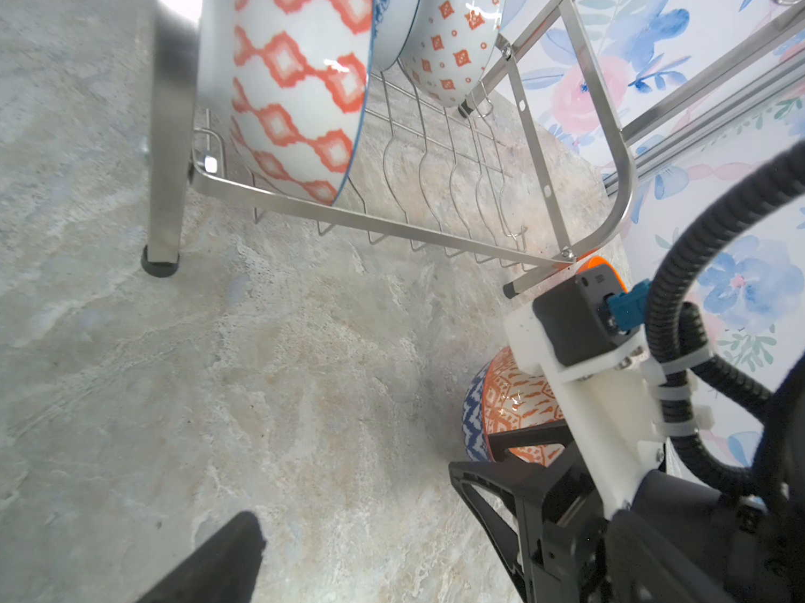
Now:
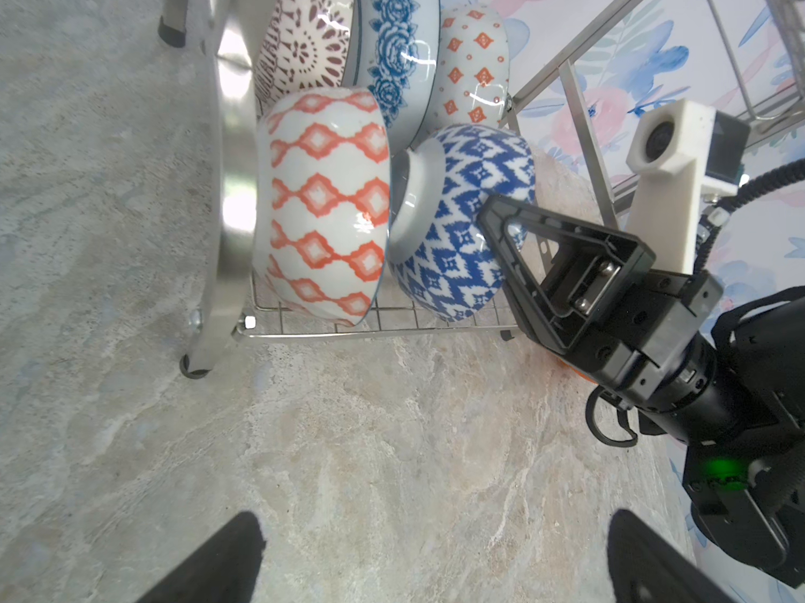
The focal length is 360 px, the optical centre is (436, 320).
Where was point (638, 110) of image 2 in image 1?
[639, 83]
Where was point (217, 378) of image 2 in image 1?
[185, 281]
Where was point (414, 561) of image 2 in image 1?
[409, 512]
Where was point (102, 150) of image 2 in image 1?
[64, 29]
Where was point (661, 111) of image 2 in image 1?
moved
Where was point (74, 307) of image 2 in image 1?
[17, 177]
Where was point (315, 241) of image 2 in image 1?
[285, 47]
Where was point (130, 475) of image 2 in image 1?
[72, 368]
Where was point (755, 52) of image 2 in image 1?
[757, 16]
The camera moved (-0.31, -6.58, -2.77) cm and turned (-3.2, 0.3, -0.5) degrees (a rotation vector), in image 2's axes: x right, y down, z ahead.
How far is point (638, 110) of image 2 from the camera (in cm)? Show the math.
Match in image 1: (639, 83)
Lens distortion: small, but non-square pixels can throw off triangulation
Depth by eye ≈ 58.9 cm
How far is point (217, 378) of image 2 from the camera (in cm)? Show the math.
Match in image 1: (185, 281)
Lens distortion: small
Corrected for the turn = (185, 281) rotated by (3.2, -0.3, 0.5) degrees = (181, 258)
Parallax in y = 258 - 378 = -120 px
Pixels from centre = 258 - 320 = -62 px
Depth = (focal length × move down - pixels from centre × move ahead) / parallax = (360 × (-6.58) - (-62) × (-2.77)) / (-120) = (-2368.8 - 171.74) / (-120) = -2540.54 / (-120) = 21.2 cm
